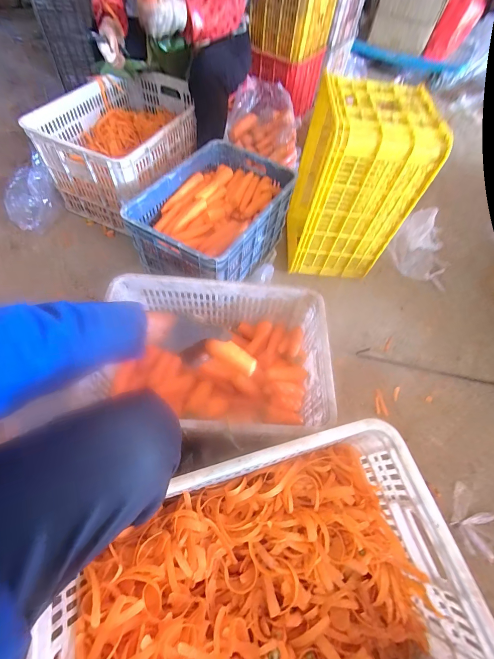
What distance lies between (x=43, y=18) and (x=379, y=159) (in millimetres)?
1653

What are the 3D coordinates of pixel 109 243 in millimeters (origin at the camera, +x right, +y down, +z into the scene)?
(-572, -358, 1181)

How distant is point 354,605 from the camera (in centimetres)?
52.2

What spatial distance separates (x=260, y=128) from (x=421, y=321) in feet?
3.46

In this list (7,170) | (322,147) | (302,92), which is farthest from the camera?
(302,92)

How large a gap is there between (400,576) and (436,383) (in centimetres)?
61.8

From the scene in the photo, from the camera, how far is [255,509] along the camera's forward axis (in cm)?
56.8

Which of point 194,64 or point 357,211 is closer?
point 357,211

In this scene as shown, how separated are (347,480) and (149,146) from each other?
45.60 inches

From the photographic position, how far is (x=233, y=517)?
56.3 centimetres

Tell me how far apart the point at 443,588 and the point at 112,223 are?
139.2 cm

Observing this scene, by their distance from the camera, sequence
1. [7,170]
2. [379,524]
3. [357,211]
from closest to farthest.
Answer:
[379,524] → [357,211] → [7,170]

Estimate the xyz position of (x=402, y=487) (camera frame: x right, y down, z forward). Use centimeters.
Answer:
(28.6, 29.0, 52.3)

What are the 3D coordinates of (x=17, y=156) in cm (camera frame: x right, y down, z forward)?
(-112.8, -84.9, 139.7)

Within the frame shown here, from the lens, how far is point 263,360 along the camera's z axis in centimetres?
75.7

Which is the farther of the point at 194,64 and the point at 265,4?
the point at 265,4

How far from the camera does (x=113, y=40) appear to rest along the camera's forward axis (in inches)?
39.43

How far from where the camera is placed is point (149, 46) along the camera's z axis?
110.4 centimetres

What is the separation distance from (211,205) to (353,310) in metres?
0.64

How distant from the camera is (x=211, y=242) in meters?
0.93

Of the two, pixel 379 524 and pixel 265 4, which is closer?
pixel 379 524

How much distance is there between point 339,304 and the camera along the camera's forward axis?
1074 millimetres

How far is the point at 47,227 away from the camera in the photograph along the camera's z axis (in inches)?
45.61
